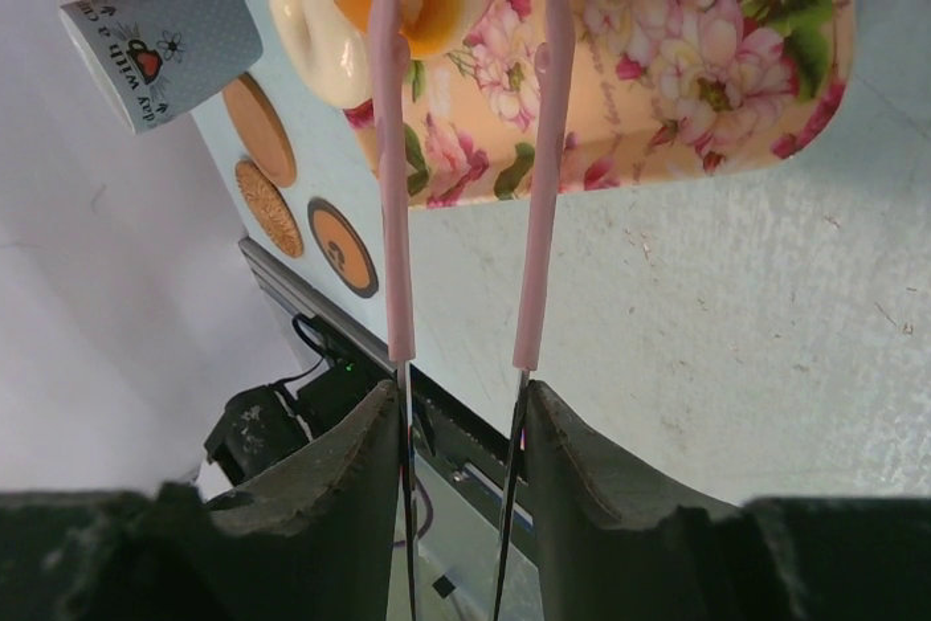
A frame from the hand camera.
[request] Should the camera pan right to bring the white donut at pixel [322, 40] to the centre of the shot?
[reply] No.
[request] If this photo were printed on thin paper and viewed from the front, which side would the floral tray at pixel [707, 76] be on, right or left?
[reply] Right.
